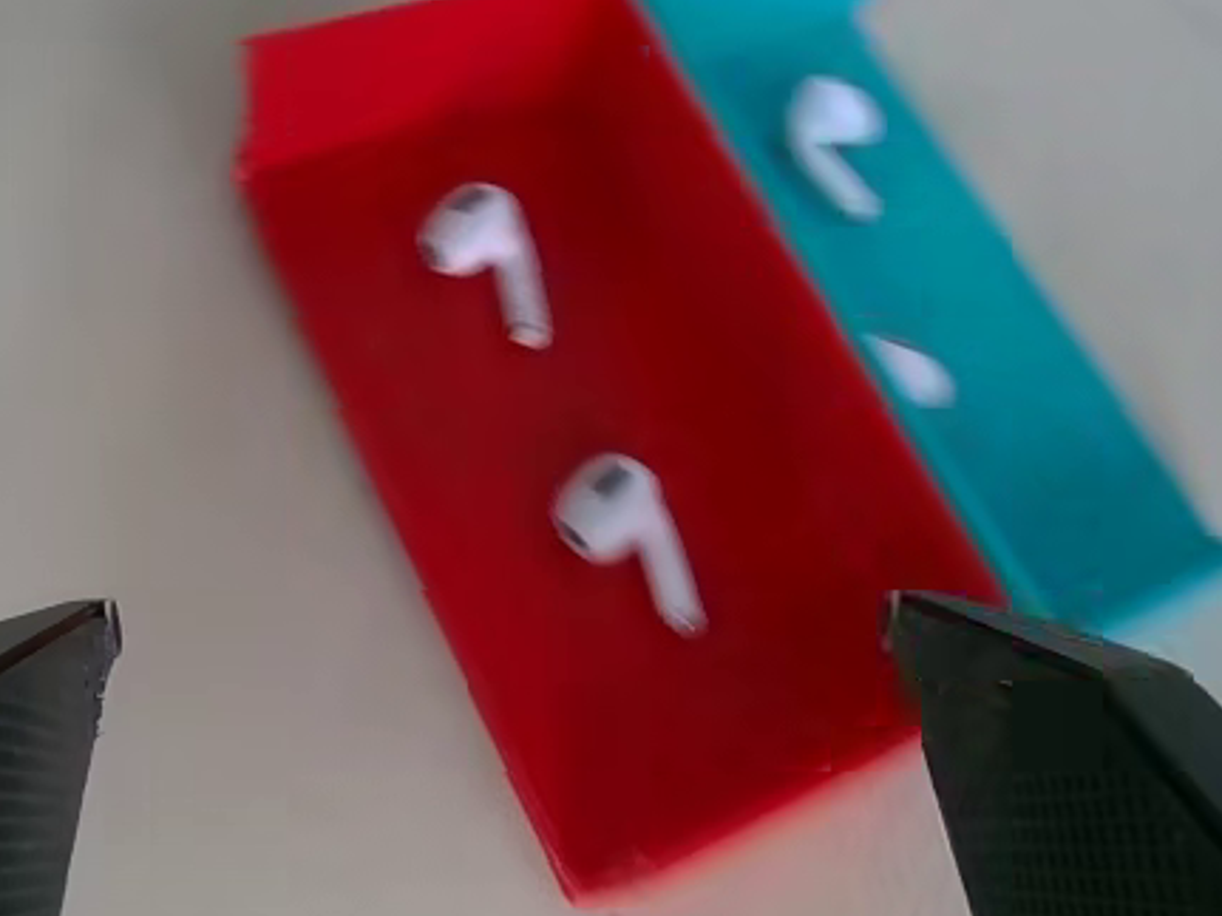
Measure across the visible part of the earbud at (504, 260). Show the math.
Actual size: about 2.9 cm
Opposite edges: (440, 202), (543, 295)
Size in the image = sqrt((543 - 440)^2 + (295 - 202)^2) = 139 px
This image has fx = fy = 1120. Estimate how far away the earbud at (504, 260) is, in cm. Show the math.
Distance from the camera = focal length * actual size / size in the image = 1120 * 2.9 / 139 = 23.4 cm
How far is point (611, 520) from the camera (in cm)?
21.3
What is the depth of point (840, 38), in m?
0.272
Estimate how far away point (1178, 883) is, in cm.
6.4
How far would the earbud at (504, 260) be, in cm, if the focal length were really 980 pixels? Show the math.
Distance from the camera = focal length * actual size / size in the image = 980 * 2.9 / 139 = 20.4 cm
